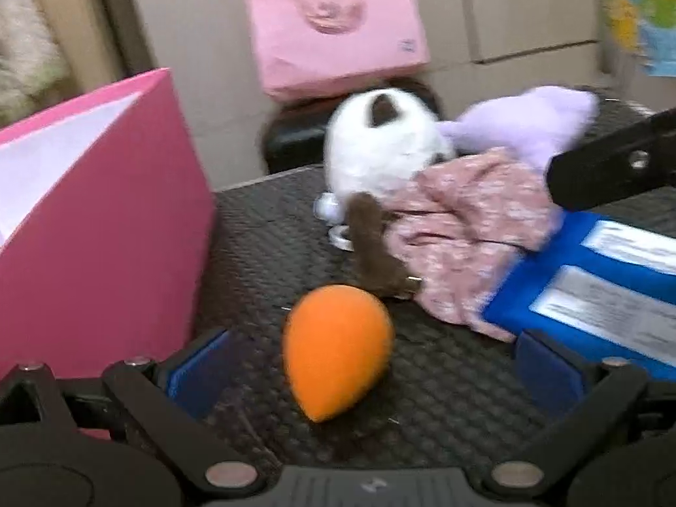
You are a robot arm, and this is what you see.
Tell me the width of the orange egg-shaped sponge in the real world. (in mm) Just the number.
45
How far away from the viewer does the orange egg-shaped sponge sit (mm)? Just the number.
172
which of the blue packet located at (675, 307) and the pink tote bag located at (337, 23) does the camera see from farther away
pink tote bag
